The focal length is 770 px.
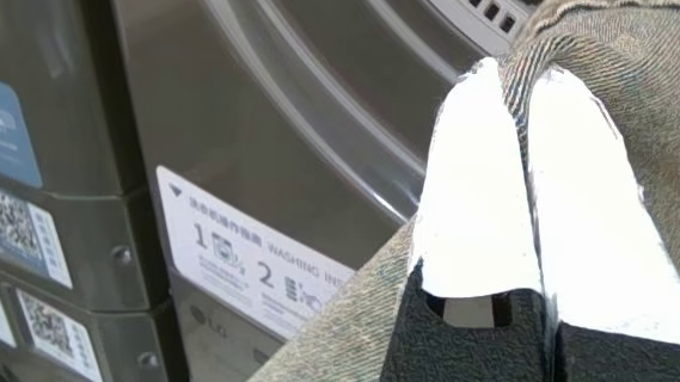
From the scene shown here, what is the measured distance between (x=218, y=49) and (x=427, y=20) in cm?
11.8

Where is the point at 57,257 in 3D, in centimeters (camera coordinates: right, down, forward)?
(-23.5, 5.4, 70.6)

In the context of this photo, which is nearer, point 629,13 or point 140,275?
point 629,13

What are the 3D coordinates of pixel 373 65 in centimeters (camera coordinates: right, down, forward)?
(1.8, -6.4, 39.4)

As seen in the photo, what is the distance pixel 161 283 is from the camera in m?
0.719

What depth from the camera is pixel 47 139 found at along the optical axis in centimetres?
61.6

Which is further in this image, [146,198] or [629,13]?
[146,198]

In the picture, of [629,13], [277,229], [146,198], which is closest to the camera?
[629,13]

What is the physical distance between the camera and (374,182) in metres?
0.403

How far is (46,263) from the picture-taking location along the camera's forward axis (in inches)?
28.60

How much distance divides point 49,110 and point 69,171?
0.055 meters

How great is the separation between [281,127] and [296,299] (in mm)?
120

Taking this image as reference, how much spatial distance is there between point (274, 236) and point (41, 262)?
0.343m

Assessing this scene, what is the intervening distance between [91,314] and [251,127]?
37.4cm

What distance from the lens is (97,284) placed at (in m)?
0.709

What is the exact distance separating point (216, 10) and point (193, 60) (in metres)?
0.042

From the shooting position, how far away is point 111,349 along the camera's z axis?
76.3 centimetres

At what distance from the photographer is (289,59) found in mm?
410

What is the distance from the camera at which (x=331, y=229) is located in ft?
1.417

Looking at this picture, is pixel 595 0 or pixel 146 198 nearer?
pixel 595 0

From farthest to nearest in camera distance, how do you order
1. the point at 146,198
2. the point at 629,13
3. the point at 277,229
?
the point at 146,198 → the point at 277,229 → the point at 629,13

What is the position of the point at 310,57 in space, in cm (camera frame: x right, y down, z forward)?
(-1.5, -7.1, 41.1)

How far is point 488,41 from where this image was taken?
0.362m
